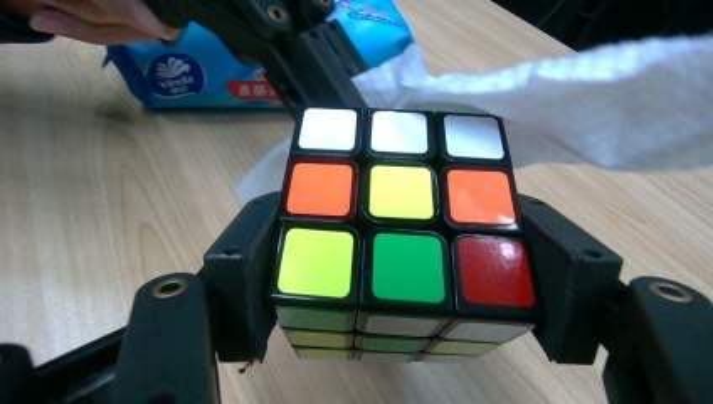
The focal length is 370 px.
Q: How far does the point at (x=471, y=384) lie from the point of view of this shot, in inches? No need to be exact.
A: 6
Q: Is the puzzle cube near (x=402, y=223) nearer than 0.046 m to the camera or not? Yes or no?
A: no
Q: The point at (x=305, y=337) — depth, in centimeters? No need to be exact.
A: 8
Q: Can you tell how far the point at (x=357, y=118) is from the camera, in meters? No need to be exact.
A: 0.09
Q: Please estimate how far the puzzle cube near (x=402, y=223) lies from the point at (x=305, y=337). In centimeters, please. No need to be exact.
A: 4
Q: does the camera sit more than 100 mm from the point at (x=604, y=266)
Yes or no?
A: no
